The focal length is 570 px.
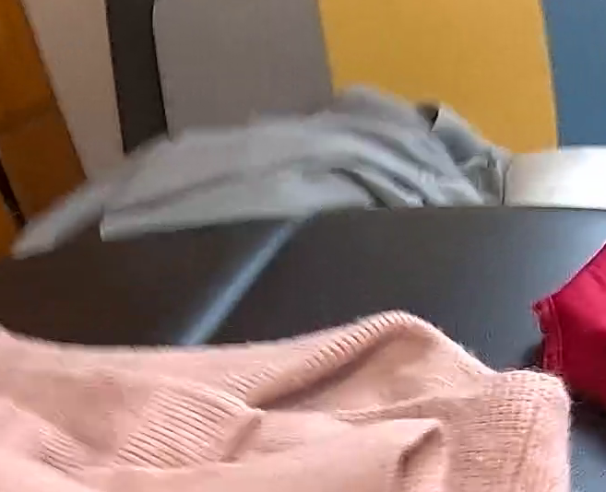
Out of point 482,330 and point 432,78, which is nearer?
point 482,330

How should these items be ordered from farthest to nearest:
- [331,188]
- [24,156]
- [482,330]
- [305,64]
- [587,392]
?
[24,156] → [305,64] → [331,188] → [482,330] → [587,392]

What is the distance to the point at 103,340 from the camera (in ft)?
1.39

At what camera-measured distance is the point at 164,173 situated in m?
0.96

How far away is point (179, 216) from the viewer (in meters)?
0.84

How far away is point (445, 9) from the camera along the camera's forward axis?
35.70 inches

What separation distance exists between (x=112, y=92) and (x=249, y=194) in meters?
0.91

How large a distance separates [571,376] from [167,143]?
1020 millimetres

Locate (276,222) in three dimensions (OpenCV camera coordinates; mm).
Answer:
(-25, -23, 550)

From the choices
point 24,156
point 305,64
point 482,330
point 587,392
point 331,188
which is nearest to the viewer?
point 587,392

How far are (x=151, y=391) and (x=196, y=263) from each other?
0.25 metres

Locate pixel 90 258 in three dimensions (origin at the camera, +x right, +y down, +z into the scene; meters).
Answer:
(-0.237, 0.006, 0.613)

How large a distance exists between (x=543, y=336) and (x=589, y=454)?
3.23 inches

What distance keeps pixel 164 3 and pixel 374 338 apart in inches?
43.32

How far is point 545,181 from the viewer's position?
0.73 meters

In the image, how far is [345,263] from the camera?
1.431ft

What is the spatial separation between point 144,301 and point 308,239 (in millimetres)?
149

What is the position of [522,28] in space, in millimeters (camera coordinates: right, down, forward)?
(358, -389, 866)

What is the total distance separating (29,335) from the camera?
0.47 meters

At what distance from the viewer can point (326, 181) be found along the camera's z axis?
81.2 centimetres

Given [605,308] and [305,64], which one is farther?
[305,64]

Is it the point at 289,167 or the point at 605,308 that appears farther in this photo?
the point at 289,167

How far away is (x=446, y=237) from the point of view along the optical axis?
0.44 m
